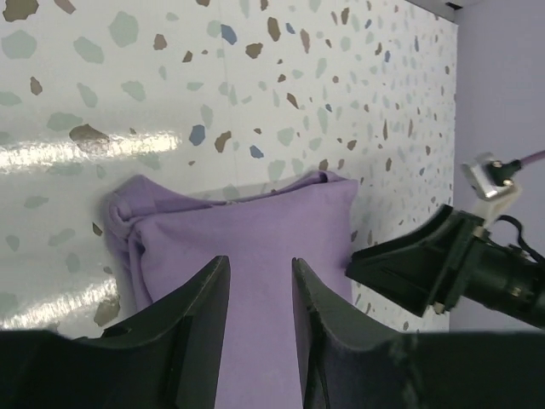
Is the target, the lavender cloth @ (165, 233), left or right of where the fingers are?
Left
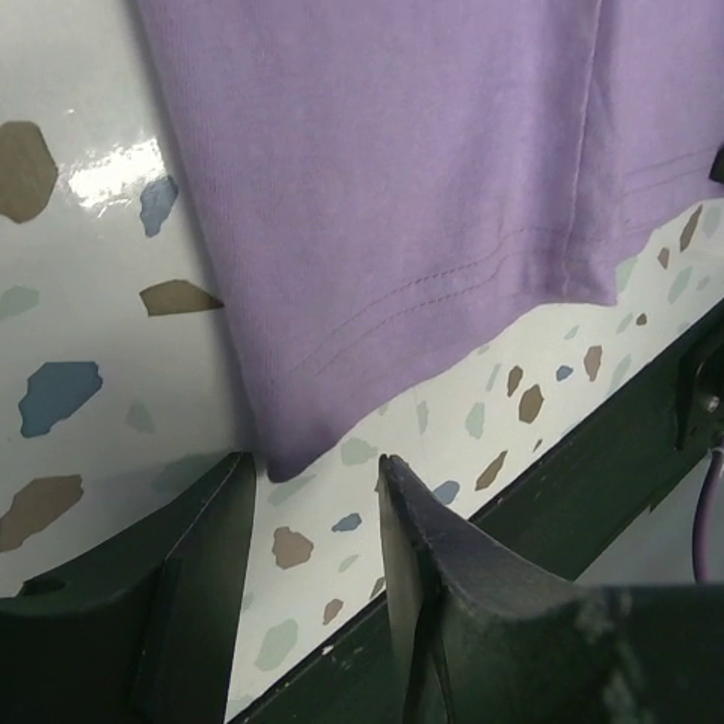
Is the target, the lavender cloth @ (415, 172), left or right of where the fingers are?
Right
